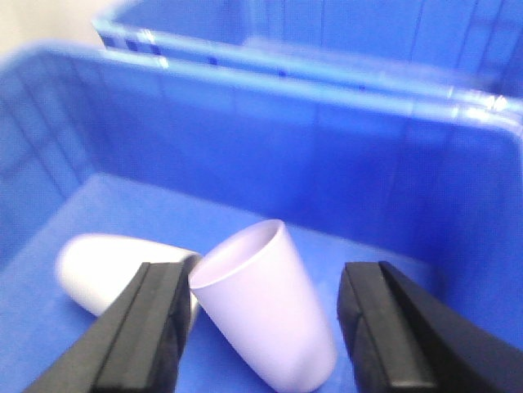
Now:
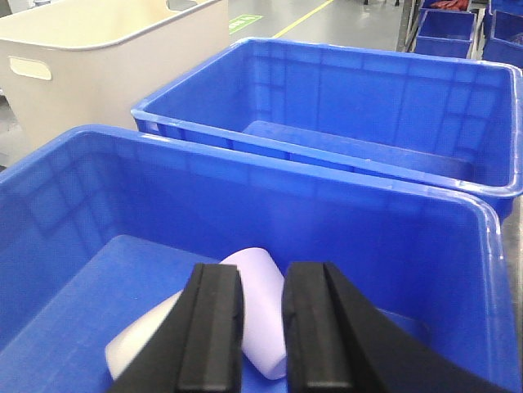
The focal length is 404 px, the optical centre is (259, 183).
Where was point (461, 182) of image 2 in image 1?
[499, 100]
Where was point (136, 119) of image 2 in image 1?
[100, 33]
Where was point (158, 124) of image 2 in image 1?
[127, 40]
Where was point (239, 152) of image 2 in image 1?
[221, 72]
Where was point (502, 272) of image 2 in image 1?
out of view
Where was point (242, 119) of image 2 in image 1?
[235, 35]
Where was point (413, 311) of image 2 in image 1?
[429, 253]
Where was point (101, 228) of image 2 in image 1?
[75, 166]
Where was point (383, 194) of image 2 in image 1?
[401, 120]
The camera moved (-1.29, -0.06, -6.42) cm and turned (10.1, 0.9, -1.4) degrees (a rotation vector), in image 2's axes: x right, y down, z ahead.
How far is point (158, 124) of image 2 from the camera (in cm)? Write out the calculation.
Match in image 1: (127, 40)
Lens distortion: small
With the camera's turn undone = (127, 40) rotated by (-10.1, -0.9, 1.4) degrees = (129, 113)
Disparity in x = 129 - 158 = -29 px
Pixels from centre = 129 - 259 = -130 px
Depth = (focal length × move right - pixels from centre × move ahead) / disparity = (404 × (-1.29) - (-130) × (-6.42)) / (-29) = (-521.16 - 834.6) / (-29) = -1355.76 / (-29) = 46.8 cm
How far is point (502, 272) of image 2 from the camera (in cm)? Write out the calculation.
Match in image 1: out of view, so can't triangulate
Estimated depth ≈ 26.5 cm
